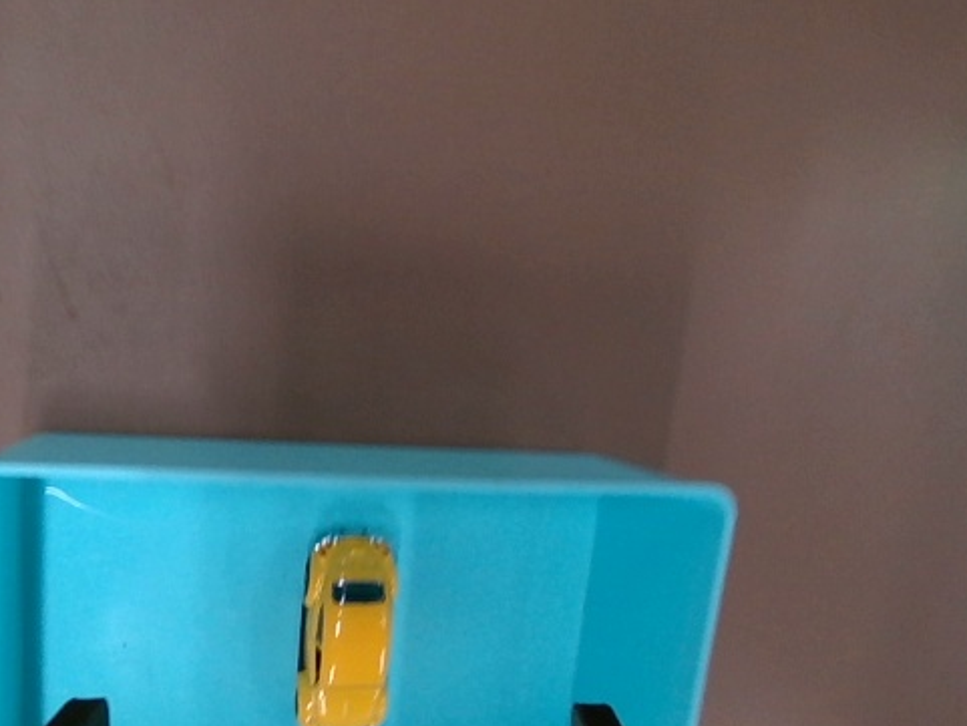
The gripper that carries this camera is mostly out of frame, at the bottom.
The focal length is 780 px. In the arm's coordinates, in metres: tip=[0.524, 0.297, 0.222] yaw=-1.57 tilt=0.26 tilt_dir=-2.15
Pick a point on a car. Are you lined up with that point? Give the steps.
Car: pixel (348, 632)
Going straight down, the gripper lands at: (270, 449)
Gap right in the picture ≈ 0.029 m
Gap up in the picture ≈ -0.081 m
Picture right, in the arm's axes = (cos(yaw), sin(yaw)) = (cos(-1.57), sin(-1.57)) = (0.001, -1.000)
Picture up, in the arm's axes = (-sin(yaw), cos(yaw)) = (1.000, 0.001)
Move = gap right * picture right + gap up * picture up = 0.029 * (0.001, -1.000) + (-0.081) * (1.000, 0.001) = (-0.081, -0.029) m
New position = tip + move = (0.524, 0.297) + (-0.081, -0.029) = (0.443, 0.268) m
Distance to move = sqrt((-0.081)^2 + (-0.029)^2) = 0.086 m
Lined up (within 0.02 m)? 0.086 >= 0.02, so no
